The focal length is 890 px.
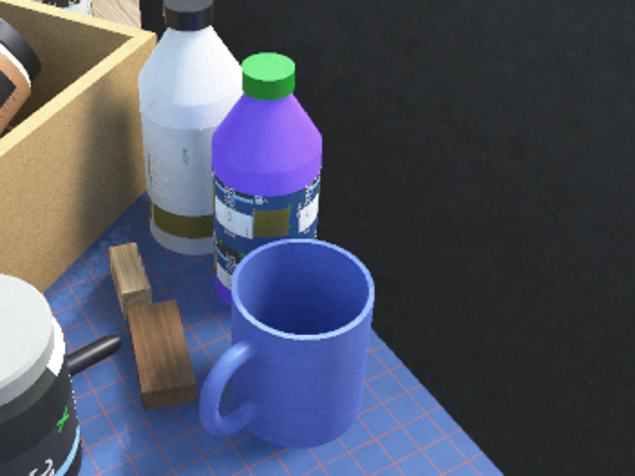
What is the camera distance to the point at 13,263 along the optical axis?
53.5 centimetres

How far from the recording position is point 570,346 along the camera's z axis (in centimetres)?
98.0

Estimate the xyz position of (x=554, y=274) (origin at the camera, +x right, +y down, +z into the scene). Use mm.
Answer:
(245, 36, 961)

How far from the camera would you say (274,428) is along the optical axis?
49.3cm

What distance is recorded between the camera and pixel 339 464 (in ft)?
1.626

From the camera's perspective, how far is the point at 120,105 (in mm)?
591

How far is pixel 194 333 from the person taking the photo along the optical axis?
559 mm

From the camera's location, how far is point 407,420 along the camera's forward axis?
520 mm

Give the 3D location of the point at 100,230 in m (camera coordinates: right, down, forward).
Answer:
(-0.153, -0.005, 0.620)

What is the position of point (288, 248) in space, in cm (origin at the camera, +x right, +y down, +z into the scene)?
(-1.6, 0.6, 50.0)

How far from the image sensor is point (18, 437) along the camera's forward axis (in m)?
0.406

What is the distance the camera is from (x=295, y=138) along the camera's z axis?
501 mm
